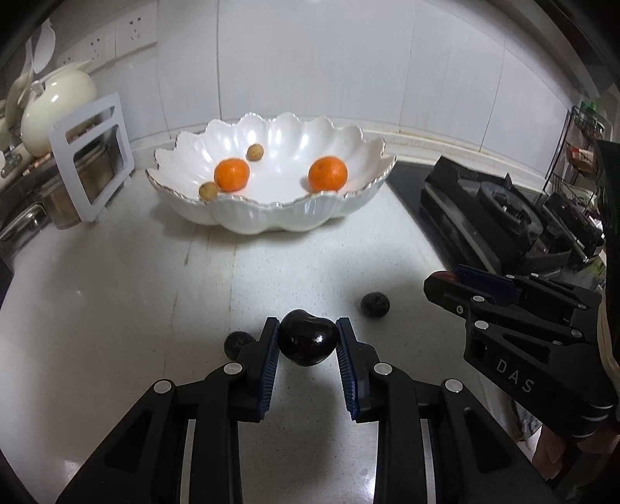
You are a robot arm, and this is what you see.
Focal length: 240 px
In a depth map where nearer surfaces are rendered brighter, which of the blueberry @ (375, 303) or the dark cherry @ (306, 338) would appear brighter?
the dark cherry
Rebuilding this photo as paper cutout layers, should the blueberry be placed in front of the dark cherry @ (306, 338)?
no
